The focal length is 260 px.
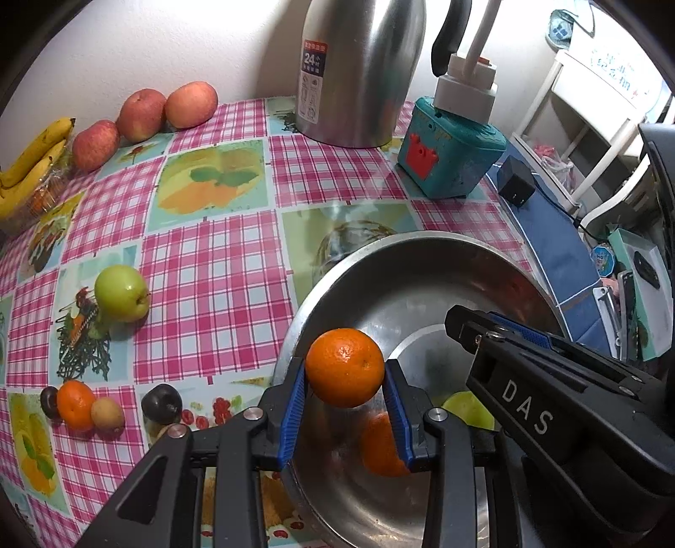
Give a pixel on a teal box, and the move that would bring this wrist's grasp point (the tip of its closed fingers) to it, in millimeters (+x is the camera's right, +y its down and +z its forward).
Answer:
(451, 155), offset (92, -153, 50)

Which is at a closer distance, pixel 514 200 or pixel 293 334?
pixel 293 334

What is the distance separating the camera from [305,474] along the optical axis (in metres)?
0.104

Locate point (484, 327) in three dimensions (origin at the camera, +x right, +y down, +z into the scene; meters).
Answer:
(0.068, 0.015, 0.111)

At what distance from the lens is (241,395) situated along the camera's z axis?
13.8 centimetres

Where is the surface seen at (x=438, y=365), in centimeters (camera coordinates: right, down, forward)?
(6.6, 4.7, 16.5)

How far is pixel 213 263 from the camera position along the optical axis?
0.170m

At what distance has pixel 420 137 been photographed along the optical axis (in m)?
0.197

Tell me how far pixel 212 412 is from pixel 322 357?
0.089 meters

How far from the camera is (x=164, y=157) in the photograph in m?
0.210

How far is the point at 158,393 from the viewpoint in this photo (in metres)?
0.111

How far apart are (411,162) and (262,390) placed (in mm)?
236

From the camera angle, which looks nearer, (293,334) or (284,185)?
(293,334)

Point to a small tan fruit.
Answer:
(107, 415)

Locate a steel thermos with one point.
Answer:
(359,71)

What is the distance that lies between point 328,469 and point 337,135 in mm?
292

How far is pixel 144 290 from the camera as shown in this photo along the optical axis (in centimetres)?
13.2

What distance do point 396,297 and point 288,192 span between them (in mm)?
127

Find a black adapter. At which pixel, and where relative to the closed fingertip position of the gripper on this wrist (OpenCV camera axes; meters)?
(517, 181), offset (0.210, -0.173, 0.105)

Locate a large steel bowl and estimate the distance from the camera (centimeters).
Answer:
[422,249], 17.0 centimeters

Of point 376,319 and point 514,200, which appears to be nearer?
point 376,319

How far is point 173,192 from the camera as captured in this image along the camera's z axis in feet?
0.621

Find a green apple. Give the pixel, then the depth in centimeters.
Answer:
(121, 292), 11.8 centimeters
